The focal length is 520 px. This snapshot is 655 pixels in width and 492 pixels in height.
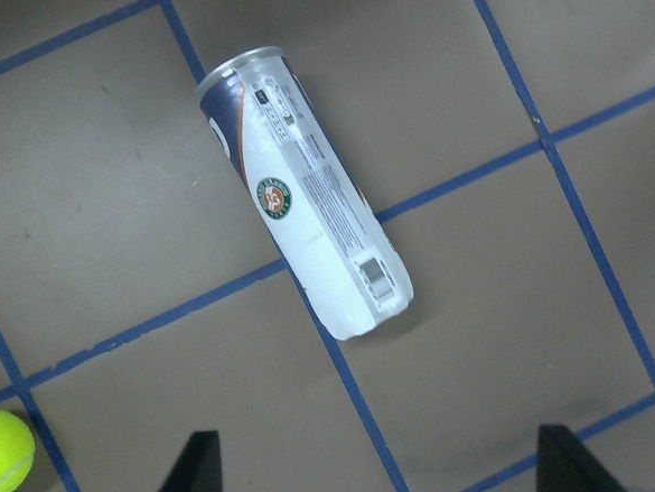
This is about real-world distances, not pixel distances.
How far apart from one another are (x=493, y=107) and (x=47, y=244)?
1.247 feet

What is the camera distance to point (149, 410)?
1.360 ft

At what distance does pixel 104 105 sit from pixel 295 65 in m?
0.156

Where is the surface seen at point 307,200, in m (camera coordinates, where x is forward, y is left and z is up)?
(0.354, 0.014, 0.031)

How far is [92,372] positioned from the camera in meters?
0.412

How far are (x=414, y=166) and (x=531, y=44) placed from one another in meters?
0.147

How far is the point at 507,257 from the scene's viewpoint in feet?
1.432

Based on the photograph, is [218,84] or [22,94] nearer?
[218,84]

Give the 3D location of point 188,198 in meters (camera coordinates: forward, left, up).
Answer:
(0.421, 0.112, 0.038)

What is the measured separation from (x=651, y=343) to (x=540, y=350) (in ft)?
0.328

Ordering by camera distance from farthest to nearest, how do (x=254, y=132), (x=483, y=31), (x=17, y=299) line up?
(x=483, y=31)
(x=17, y=299)
(x=254, y=132)

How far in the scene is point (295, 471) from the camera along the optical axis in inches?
16.58

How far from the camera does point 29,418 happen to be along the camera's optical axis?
409 mm

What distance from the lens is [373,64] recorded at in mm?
433

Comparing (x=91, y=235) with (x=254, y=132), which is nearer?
(x=254, y=132)

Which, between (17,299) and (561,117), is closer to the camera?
(17,299)

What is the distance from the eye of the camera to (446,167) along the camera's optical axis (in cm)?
43.5

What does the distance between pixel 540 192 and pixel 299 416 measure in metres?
0.275

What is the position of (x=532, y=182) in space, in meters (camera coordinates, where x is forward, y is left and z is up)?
(0.440, -0.174, 0.054)

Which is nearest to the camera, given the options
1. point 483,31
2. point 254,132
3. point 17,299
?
point 254,132

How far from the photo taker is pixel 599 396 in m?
0.439

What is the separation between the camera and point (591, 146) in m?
0.444

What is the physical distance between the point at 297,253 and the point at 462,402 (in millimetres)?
198
